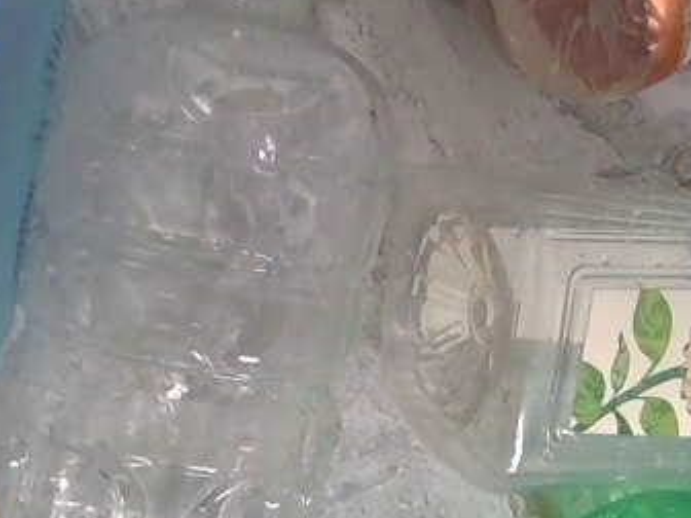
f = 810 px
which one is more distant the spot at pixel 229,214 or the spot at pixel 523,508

The spot at pixel 523,508.

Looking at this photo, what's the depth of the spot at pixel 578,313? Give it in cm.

Around 13.8 centimeters.

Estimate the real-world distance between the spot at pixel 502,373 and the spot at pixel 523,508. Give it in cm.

Around 8.5 centimeters.

